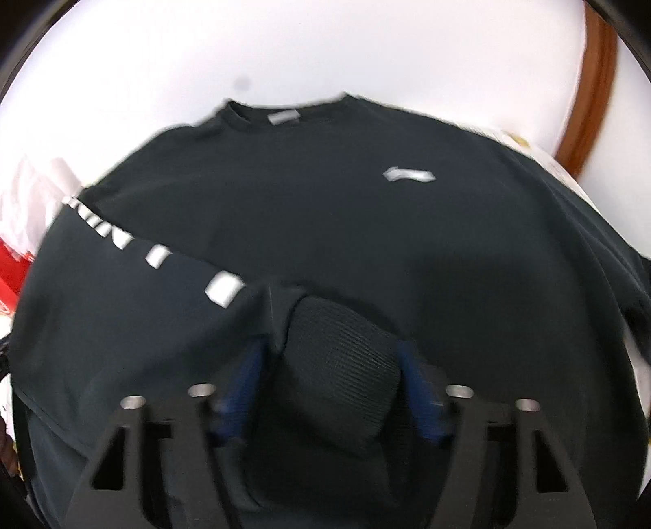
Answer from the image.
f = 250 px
**Question:** From where this photo was taken, how far away is the black long-sleeved sweatshirt @ (366, 228)?
**Answer:** 17.0 cm

**Question:** In this picture, how far from the camera is pixel (270, 208)?
**Answer:** 18.3 cm

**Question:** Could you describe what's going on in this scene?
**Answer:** A dark garment with a round neckline is spread out over a pale surface, with a row of white marks along one side and a small white mark on the chest. Two dark gripper fingers with blue inner parts reach in from the bottom, around a folded, ribbed part of the fabric. Something red and white shows at the left edge, and a curved brown strip is at the upper right.

**Question:** please estimate depth for pixel (421, 374)
**Answer:** 8.6 cm

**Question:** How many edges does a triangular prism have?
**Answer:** Nine edges

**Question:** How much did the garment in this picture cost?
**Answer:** Can't tell from the photo.

**Question:** Work out which of pixel (250, 465) and pixel (398, 315) is closer to the camera.
**Answer:** pixel (250, 465)

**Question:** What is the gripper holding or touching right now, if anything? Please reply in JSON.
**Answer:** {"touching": "part of a dark garment with ribbed fabric"}

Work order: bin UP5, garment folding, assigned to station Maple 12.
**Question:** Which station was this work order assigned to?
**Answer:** Maple 12

